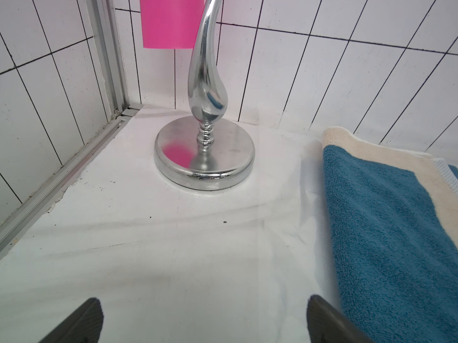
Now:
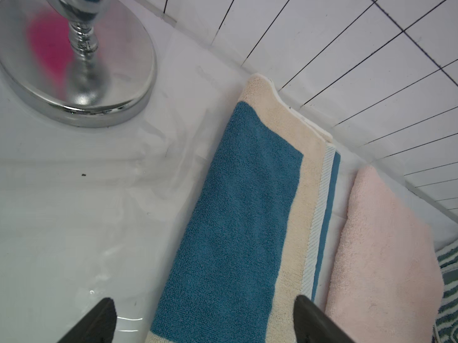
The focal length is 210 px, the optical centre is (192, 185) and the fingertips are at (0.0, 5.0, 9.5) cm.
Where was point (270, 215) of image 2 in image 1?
[419, 226]
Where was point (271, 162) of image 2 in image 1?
[384, 181]
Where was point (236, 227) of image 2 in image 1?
[390, 240]
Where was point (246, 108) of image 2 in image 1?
[335, 148]
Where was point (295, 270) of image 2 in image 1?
out of view
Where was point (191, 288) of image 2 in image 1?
[379, 308]
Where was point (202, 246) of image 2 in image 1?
[363, 264]
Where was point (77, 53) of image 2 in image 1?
[201, 146]
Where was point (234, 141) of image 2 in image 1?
[339, 171]
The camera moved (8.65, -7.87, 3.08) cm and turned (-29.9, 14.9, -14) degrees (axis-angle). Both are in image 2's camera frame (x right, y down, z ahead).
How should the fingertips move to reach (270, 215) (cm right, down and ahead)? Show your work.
Match in image 1: (419, 226)
Lens distortion: small
Corrected for the turn = (419, 226) rotated by (29.9, -14.9, 14) degrees = (322, 155)
Parallax in y = 155 − 215 = -60 px
Pixels from centre = 155 − 185 = -30 px
Depth = (focal length × move down − pixels from centre × move ahead) ÷ parallax = (210 × (-7.87) − (-30) × 3.08) ÷ (-60) = (-1652.7 − (-92.4)) ÷ (-60) = -1560.3 ÷ (-60) = 26.0 cm
Right of the camera ≈ 9.7 cm
Down from the camera ≈ 3.5 cm
Offset = (right, down, depth) − fingertips = (9.7, 3.5, 26.0) − (0.0, 5.0, 9.5) = (9.7, -1.5, 16.5) cm
Between the fingers? no
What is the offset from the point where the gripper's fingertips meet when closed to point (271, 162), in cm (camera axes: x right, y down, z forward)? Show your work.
Match in image 1: (384, 181)
Lens distortion: small
Corrected for the turn = (384, 181) rotated by (29.9, -14.9, 14) degrees = (322, 112)
Parallax in x = 322 − 271 = 51 px
Pixels from centre = 322 − 192 = 130 px
Depth = (focal length × move right − pixels from centre × move ahead) ÷ parallax = (210 × 8.65 − 130 × 3.08) ÷ 51 = (1816.5 − 400.4) ÷ 51 = 1416.1 ÷ 51 = 27.8 cm
Right of the camera ≈ 10.5 cm
Down from the camera ≈ -2.9 cm
Offset = (right, down, depth) − fingertips = (10.5, -2.9, 27.8) − (0.0, 5.0, 9.5) = (10.5, -7.9, 18.3) cm
Between the fingers? no
